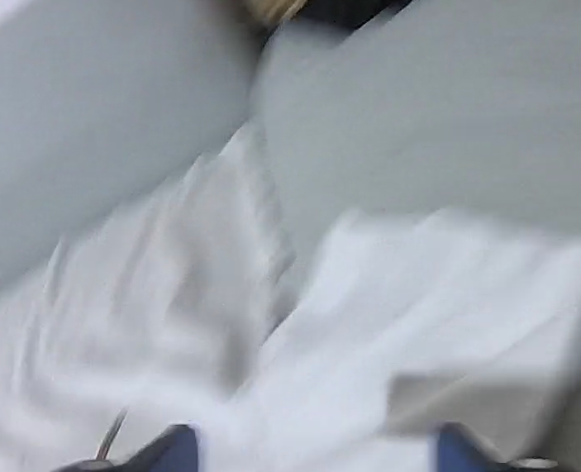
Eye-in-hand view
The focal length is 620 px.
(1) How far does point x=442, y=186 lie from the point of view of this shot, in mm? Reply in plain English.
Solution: Point x=442, y=186 has a depth from the camera of 260 mm.
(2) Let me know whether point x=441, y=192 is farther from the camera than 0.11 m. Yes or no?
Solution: yes
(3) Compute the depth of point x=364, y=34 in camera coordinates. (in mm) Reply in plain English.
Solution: From the lens, point x=364, y=34 is about 412 mm away.
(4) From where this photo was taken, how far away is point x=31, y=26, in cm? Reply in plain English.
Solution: Along the camera's viewing axis, point x=31, y=26 is 56.8 cm out.
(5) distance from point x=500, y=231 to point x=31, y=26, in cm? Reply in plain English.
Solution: distance from point x=500, y=231 to point x=31, y=26 is roughly 53.4 cm
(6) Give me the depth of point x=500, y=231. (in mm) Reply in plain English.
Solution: In camera coordinates, point x=500, y=231 has a depth of 220 mm.
